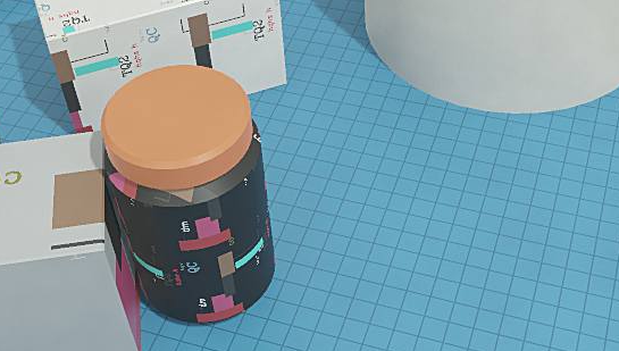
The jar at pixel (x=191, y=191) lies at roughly 14 inches from the camera.
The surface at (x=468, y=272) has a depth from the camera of 17 inches.
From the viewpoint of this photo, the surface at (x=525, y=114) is 20 inches away.
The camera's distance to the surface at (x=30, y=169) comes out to 15 inches.
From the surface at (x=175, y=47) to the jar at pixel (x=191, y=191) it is 6 inches.
